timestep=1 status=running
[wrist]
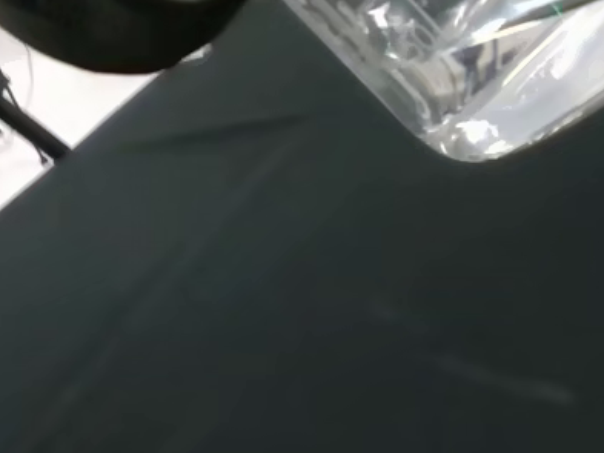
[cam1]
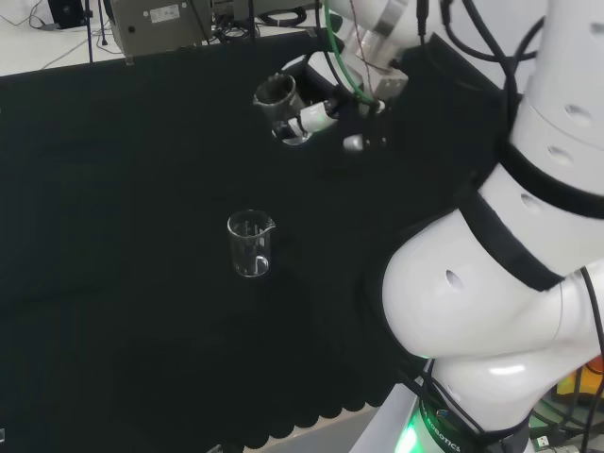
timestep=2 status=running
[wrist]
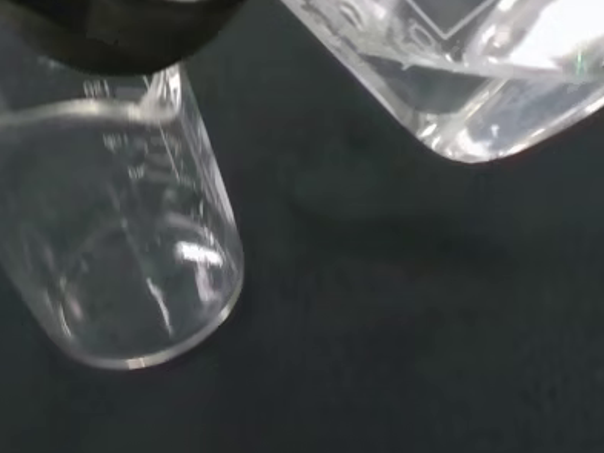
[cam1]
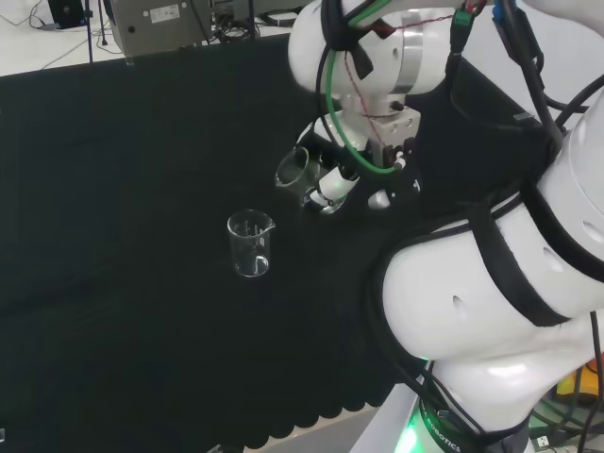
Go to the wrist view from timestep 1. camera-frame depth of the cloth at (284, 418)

38.2 cm.

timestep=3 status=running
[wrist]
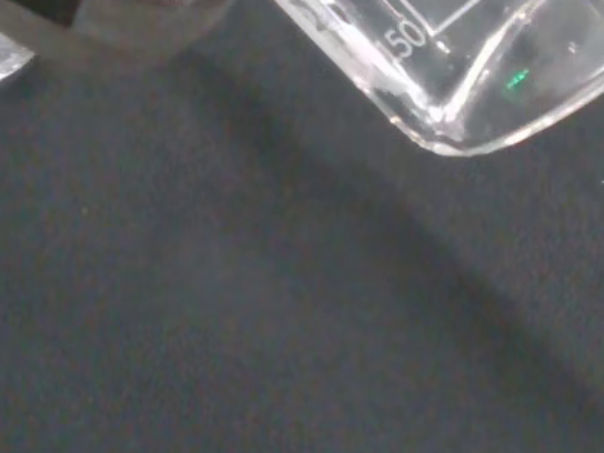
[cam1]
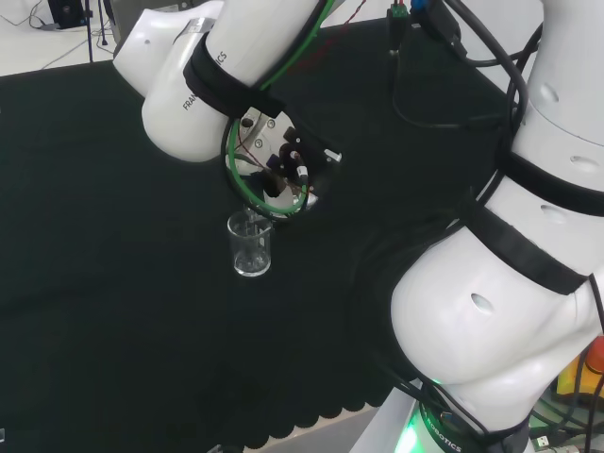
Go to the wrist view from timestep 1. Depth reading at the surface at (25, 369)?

The surface at (25, 369) sits about 50.3 cm away.

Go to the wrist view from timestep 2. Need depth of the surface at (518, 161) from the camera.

Approximately 30.2 cm.

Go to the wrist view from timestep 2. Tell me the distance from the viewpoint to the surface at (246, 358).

It's roughly 26.7 cm from the lens.

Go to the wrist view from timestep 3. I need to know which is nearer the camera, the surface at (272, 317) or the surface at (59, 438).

The surface at (59, 438) is in front.

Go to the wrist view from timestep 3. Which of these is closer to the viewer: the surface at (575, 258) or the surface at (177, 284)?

The nearer one is the surface at (177, 284).

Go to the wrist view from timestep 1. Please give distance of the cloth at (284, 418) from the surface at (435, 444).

~7.1 cm

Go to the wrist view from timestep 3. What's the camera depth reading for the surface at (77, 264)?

It's roughly 23.6 cm from the lens.

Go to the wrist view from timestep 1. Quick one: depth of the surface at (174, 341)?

About 46.6 cm.

